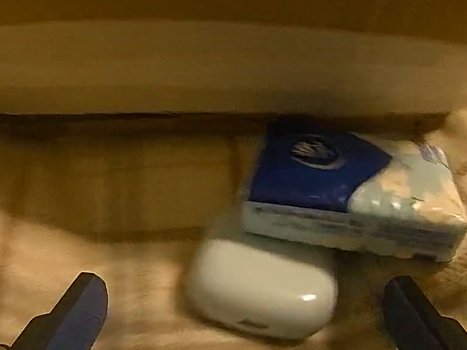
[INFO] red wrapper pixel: No red wrapper visible
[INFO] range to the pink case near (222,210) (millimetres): Not in view
